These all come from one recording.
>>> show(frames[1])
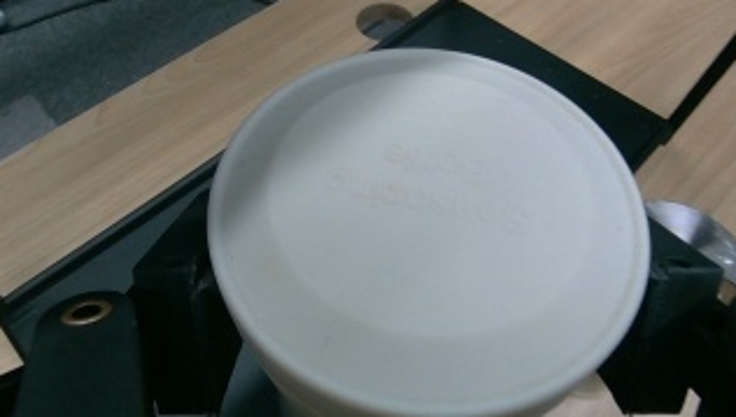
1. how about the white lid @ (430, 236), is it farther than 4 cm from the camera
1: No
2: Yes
2: Yes
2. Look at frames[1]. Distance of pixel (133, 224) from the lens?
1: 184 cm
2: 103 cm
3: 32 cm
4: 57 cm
3: 32 cm
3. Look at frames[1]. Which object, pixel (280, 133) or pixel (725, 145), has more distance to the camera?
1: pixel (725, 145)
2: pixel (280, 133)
1: pixel (725, 145)
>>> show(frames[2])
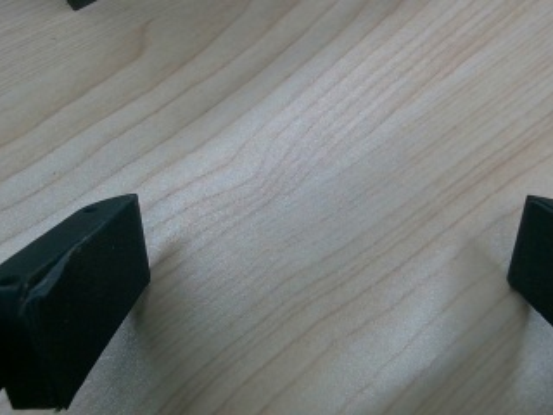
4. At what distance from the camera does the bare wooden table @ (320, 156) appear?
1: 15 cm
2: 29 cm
1: 15 cm
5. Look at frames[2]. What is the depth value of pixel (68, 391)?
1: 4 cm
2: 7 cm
2: 7 cm
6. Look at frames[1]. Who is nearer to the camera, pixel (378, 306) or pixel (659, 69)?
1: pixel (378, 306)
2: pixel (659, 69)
1: pixel (378, 306)
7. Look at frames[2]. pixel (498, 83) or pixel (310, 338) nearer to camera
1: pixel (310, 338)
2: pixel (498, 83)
1: pixel (310, 338)
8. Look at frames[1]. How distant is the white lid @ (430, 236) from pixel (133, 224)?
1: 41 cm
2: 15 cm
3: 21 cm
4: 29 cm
4: 29 cm
